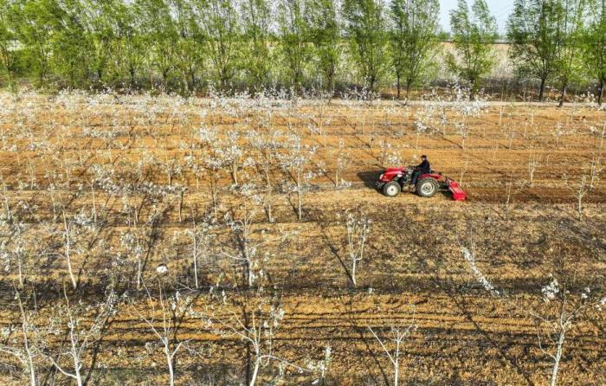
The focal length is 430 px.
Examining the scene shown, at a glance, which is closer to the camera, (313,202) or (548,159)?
(313,202)

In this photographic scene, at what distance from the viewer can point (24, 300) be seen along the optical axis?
11062 mm

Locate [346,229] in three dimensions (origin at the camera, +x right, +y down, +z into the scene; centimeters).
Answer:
(149, 126, 1462)

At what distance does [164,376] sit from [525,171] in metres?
18.8

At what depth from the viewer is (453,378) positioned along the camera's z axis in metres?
8.56

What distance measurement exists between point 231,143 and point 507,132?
17716 mm

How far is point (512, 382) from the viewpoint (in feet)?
27.9

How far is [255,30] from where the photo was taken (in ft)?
125

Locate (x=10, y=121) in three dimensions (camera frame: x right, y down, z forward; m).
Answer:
(-19.31, -4.72, 28.28)

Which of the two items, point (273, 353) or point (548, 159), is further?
point (548, 159)

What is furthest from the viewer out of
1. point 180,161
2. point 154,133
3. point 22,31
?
point 22,31

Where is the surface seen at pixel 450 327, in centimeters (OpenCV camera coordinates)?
(343, 313, 995)

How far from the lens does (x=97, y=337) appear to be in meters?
9.59

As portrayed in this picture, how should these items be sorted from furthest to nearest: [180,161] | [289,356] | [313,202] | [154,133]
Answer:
[154,133], [180,161], [313,202], [289,356]

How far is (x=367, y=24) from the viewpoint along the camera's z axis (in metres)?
36.8

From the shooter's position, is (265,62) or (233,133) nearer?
(233,133)

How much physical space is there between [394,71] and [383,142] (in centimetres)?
1548

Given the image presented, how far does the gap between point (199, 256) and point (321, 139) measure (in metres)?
14.4

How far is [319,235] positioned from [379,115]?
20.4 m

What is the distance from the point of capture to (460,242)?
45.1 ft

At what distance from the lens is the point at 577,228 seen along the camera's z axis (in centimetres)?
1473

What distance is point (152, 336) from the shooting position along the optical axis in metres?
9.79

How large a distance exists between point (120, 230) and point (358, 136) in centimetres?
1640
